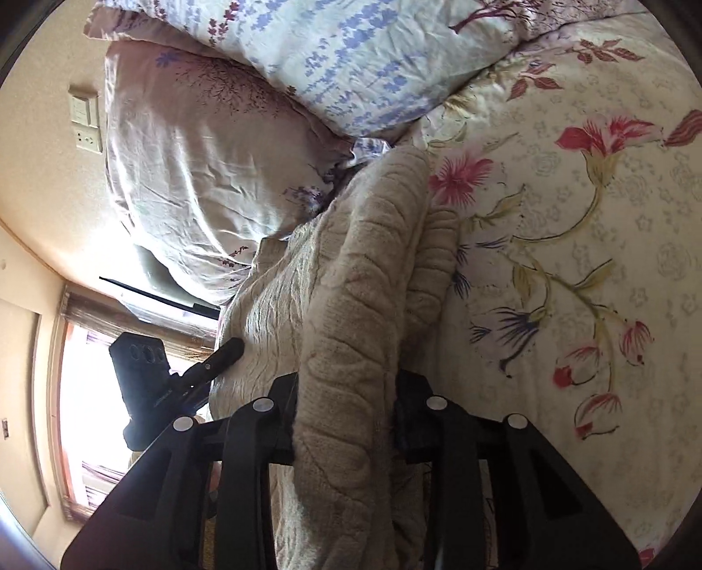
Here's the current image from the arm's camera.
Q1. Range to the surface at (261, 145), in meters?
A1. The camera is 0.200 meters from the surface at (261, 145).

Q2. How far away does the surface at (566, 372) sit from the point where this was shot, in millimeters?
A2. Estimated at 67 millimeters.

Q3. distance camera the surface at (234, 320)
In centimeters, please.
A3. About 23.7 centimeters from the camera.

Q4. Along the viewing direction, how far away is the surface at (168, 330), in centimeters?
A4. About 242.3 centimeters from the camera.

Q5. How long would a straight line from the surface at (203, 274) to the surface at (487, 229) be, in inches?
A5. Around 16.6 inches.

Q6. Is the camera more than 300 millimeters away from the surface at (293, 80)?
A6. No.

